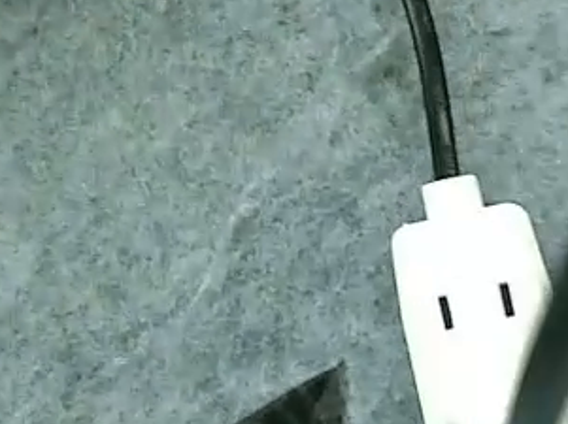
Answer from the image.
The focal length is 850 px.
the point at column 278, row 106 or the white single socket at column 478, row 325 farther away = the point at column 278, row 106
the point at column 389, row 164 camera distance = 19 cm
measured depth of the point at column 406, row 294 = 16 cm
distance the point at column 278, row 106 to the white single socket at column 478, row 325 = 7 cm
